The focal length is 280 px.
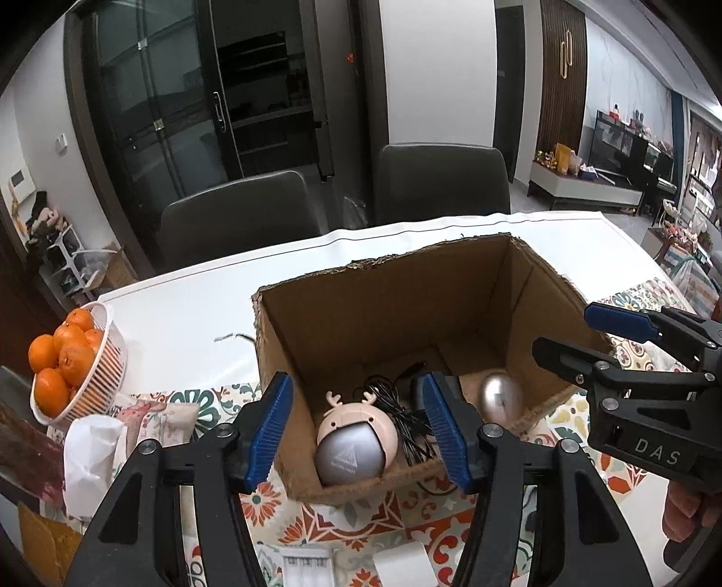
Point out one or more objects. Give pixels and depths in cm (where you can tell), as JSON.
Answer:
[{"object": "tissue pack", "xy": [90, 451]}, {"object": "open cardboard box", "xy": [361, 316], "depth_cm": 24.1}, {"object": "silver mouse", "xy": [500, 397], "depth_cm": 23.9}]

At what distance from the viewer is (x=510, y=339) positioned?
0.876ft

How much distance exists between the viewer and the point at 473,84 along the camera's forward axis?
927 mm

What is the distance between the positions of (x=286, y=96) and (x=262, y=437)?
3380 millimetres

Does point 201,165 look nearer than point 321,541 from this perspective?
No

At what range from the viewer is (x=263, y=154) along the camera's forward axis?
2629 mm

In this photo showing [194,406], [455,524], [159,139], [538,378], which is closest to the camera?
[455,524]

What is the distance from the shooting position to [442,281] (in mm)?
240

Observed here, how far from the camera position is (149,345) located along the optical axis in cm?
36.3

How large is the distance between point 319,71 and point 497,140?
96.40 inches

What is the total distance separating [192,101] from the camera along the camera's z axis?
0.848 meters

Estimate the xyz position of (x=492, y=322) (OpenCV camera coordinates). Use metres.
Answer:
(0.154, 0.018, 0.291)

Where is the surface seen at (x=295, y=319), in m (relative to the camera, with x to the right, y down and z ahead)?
(-0.050, 0.010, 0.220)

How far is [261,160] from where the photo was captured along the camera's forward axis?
2.678 m

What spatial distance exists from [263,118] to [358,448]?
3.147 m

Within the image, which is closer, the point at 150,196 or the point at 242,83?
the point at 150,196

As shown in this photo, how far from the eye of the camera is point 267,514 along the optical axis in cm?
20.4

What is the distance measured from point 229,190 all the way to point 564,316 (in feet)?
1.992
